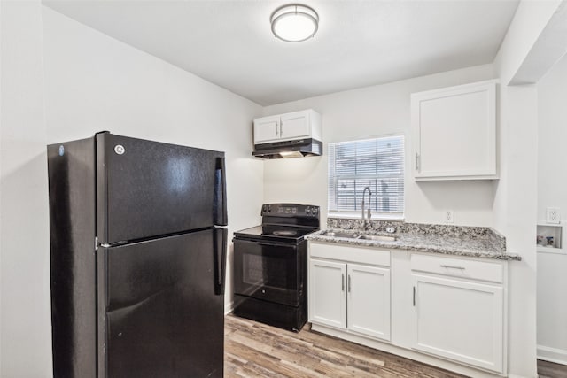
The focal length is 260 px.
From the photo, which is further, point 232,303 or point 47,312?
point 232,303

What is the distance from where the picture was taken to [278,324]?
2.63 meters

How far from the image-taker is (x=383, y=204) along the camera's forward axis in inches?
113

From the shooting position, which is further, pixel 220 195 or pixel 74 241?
pixel 220 195

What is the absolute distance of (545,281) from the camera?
6.94ft

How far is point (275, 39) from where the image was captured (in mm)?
1962

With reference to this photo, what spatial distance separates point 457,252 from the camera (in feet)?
6.34

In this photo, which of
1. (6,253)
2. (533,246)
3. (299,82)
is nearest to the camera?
(6,253)

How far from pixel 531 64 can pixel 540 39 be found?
0.30 meters

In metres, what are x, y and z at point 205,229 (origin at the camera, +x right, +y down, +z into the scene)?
(-0.47, 0.25, 1.59)

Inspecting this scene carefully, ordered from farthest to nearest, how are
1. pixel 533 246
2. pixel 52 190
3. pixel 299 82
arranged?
pixel 299 82 → pixel 533 246 → pixel 52 190

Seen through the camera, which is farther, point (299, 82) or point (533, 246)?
point (299, 82)

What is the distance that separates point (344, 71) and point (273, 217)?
74.1 inches

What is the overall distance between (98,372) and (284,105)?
10.2 feet

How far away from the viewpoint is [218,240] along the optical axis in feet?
5.42

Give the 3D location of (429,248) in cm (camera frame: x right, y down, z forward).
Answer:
(113, 46, 204)

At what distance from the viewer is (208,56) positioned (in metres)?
2.22

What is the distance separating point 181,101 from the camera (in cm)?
247

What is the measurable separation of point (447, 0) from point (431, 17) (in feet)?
0.52

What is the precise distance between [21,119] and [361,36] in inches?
79.8

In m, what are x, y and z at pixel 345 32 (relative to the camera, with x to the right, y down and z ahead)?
(0.44, -1.11, 1.88)

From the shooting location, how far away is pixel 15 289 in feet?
3.63

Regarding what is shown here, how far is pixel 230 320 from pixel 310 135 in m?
2.17
